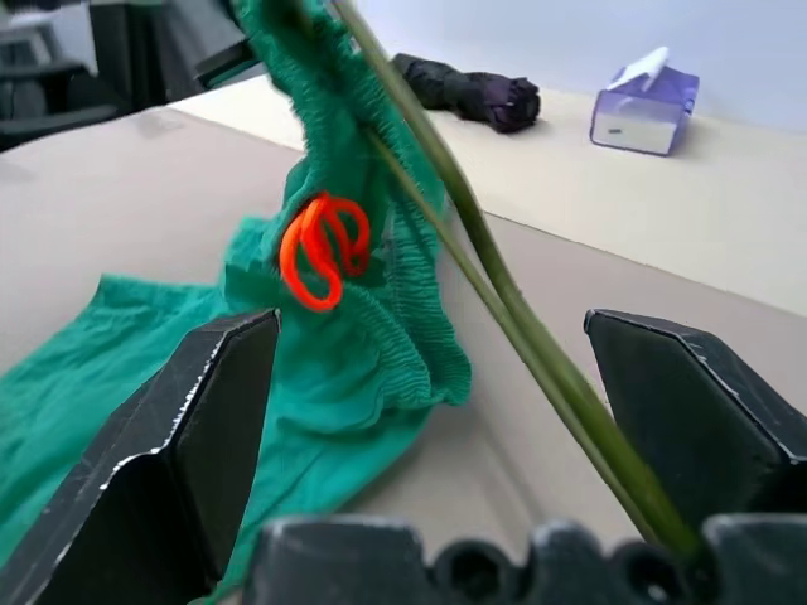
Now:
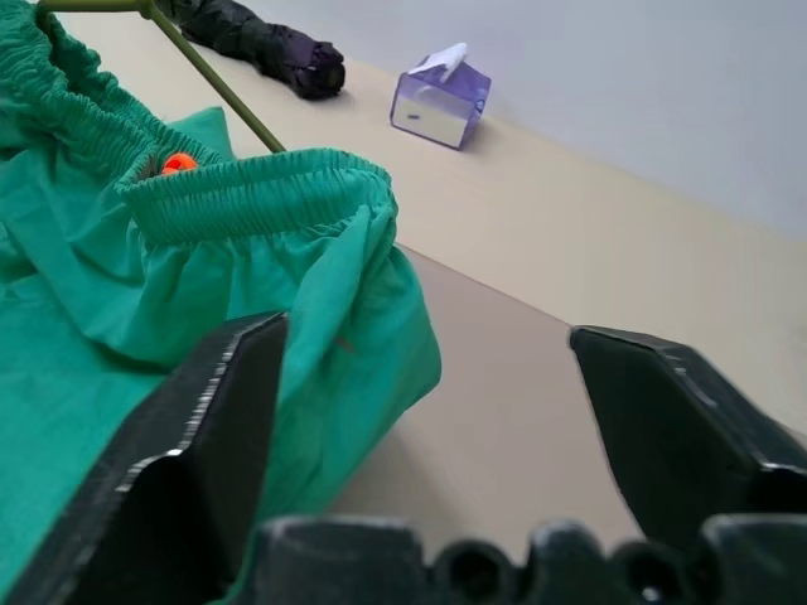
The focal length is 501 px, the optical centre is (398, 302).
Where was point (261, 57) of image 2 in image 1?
[462, 104]
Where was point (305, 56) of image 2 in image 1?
[503, 94]
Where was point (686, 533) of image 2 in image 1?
on the gripper
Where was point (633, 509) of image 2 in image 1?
on the gripper
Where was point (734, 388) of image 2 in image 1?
on the gripper
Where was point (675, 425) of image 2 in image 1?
on the gripper
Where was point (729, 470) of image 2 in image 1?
on the gripper
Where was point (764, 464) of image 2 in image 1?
on the gripper
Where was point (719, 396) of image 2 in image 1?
on the gripper
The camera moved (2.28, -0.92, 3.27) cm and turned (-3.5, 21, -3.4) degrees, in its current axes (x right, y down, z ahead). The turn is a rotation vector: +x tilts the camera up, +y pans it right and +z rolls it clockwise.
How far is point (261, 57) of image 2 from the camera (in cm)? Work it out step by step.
Match in image 1: (462, 104)
Lens distortion: small
With the camera's turn undone = (462, 104) rotated by (3.5, -21, 3.4) degrees = (288, 62)
Parallax in x = 288 - 261 = 27 px
Pixels from centre = 288 - 398 = -110 px
Depth = (focal length * move right - pixels from centre * move ahead) / parallax = (501 * 2.28 - (-110) * 3.27) / 27 = (1142.28 - (-359.7)) / 27 = 1501.98 / 27 = 55.6 cm
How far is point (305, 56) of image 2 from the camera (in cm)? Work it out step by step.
Match in image 1: (503, 94)
Lens distortion: small
With the camera's turn undone = (503, 94) rotated by (3.5, -21, 3.4) degrees = (331, 61)
Parallax in x = 331 - 305 = 26 px
Pixels from centre = 331 - 398 = -67 px
Depth = (focal length * move right - pixels from centre * move ahead) / parallax = (501 * 2.28 - (-67) * 3.27) / 26 = (1142.28 - (-219.09)) / 26 = 1361.37 / 26 = 52.4 cm
